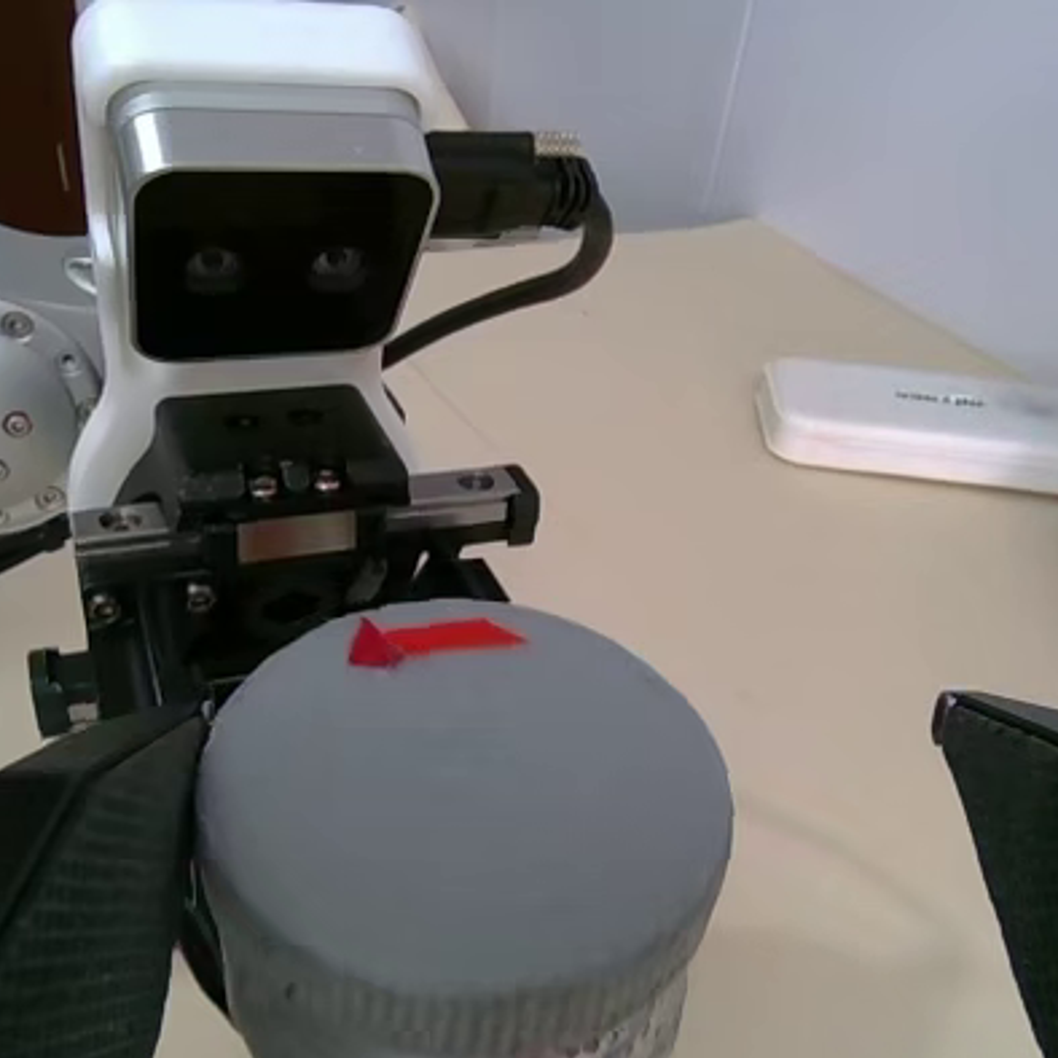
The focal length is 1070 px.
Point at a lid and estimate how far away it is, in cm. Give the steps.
Location: (463, 844)
Edges: (202, 828), (729, 828)
Apparent span = 729 − 202 = 527 px
True span ≈ 4.6 cm
Distance = focal length × true span ÷ apparent span = 1070 × 4.6 ÷ 527 = 9.3 cm
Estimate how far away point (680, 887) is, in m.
0.089
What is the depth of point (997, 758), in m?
0.093
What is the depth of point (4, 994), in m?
0.061
